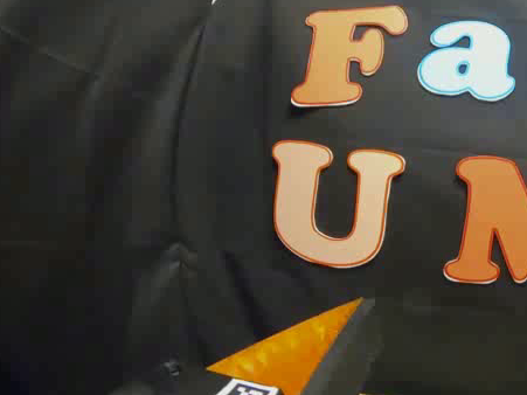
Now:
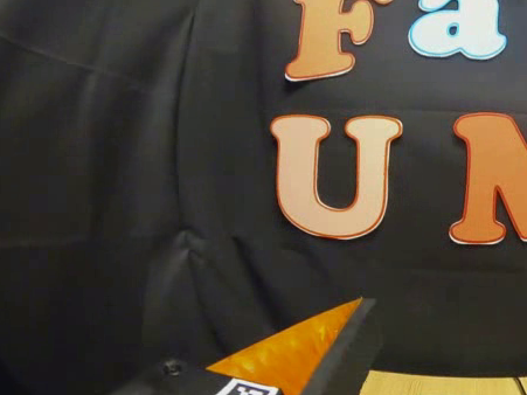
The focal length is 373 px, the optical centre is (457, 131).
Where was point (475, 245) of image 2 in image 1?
[468, 284]
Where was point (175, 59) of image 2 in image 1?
[182, 71]
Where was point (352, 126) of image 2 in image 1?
[355, 159]
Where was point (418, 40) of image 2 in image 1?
[427, 76]
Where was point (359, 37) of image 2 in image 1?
[368, 68]
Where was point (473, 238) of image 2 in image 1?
[467, 277]
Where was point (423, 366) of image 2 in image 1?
[408, 393]
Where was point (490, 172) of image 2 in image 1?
[489, 214]
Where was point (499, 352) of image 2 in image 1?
[483, 384]
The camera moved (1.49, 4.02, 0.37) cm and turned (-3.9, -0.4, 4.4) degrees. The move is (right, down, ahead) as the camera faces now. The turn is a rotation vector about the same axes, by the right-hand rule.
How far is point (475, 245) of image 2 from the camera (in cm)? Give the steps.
Same point in image 1: (468, 284)
Lens distortion: too large to triangulate
Depth by eye: about 73.6 cm
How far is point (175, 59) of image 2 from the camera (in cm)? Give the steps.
Same point in image 1: (182, 71)
Lens distortion: too large to triangulate
Depth by eye: about 76.6 cm
